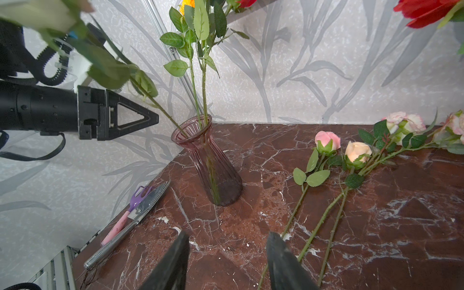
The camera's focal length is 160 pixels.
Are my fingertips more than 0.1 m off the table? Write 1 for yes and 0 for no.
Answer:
1
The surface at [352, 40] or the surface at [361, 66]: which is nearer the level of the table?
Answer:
the surface at [361, 66]
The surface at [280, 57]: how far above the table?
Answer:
0.210 m
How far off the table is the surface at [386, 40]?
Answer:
0.188 m
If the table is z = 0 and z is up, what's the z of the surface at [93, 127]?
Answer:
0.312 m
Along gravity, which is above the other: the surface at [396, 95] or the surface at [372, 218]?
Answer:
the surface at [396, 95]
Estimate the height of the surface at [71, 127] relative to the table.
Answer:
0.323 m
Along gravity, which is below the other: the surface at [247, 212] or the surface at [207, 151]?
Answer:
the surface at [247, 212]
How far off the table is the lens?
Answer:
0.346 m
